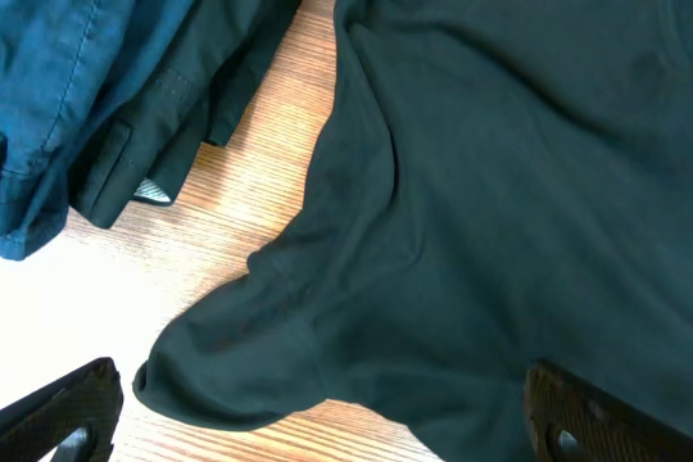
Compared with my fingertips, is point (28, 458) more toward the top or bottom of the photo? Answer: bottom
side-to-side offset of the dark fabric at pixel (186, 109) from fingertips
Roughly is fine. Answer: 7 cm left
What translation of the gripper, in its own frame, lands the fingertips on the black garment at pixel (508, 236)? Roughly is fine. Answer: 13 cm right, then 6 cm down, then 18 cm forward
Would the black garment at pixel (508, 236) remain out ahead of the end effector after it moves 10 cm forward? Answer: yes
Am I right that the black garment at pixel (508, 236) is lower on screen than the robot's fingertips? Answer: no
